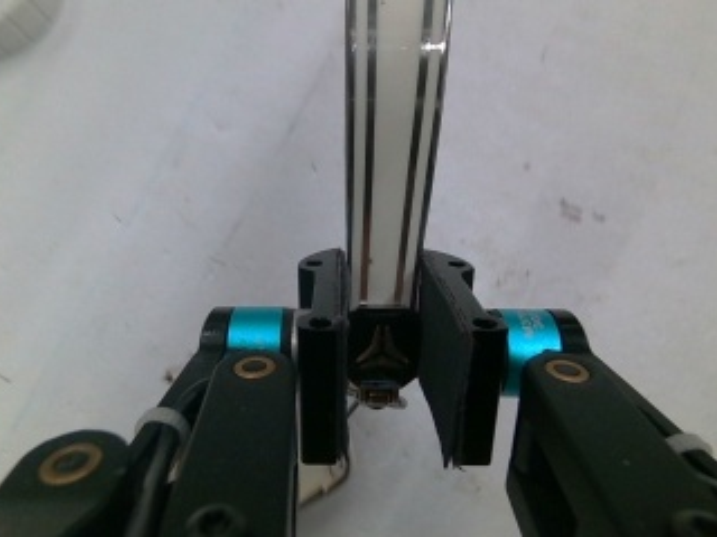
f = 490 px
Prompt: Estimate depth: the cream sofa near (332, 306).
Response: not in frame

